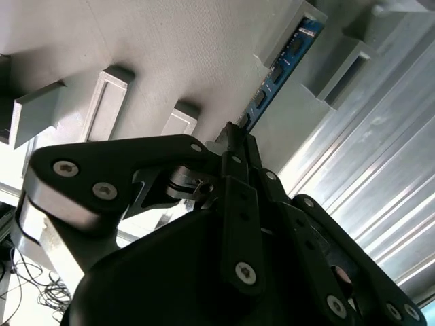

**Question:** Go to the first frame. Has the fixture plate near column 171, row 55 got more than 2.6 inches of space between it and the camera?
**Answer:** Yes.

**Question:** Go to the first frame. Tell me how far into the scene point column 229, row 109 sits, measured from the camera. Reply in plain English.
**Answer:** Maybe 7.0 inches.

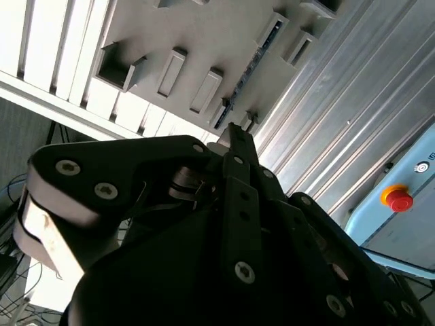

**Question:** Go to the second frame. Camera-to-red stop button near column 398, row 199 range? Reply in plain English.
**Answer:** 13.5 inches from the camera.

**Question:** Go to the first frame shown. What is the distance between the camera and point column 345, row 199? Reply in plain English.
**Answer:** Roughly 8.7 inches.

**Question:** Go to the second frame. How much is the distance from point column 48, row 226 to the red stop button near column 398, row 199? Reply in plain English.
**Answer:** It's about 15.4 inches.

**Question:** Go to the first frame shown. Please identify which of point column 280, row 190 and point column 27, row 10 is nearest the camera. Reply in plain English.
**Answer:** That's point column 280, row 190.

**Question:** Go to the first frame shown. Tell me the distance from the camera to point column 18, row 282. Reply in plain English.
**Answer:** Its depth is about 58.6 inches.

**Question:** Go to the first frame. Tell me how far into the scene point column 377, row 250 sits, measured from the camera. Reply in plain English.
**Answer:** Roughly 9.8 inches.

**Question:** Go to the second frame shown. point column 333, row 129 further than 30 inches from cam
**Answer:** No.

